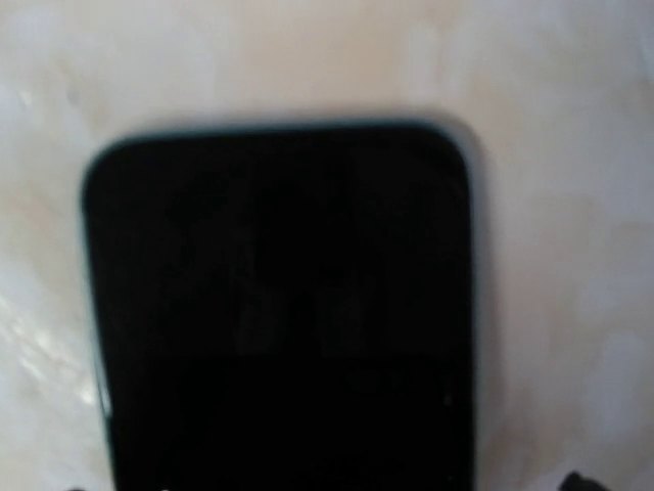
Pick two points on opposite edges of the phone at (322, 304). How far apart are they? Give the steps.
True span: about 7.1 cm
Edge pixels: (94, 306), (472, 304)
Apparent span = sqrt((472 - 94)^2 + (306 - 304)^2) = 378 px
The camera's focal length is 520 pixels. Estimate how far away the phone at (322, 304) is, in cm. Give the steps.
Distance = focal length * true span / apparent span = 520 * 7.1 / 378 = 9.8 cm
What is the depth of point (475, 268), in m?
0.098
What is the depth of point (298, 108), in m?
0.094
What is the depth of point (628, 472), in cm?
10.5
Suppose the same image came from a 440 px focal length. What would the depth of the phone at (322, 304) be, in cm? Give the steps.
Distance = focal length * true span / apparent span = 440 * 7.1 / 378 = 8.3 cm
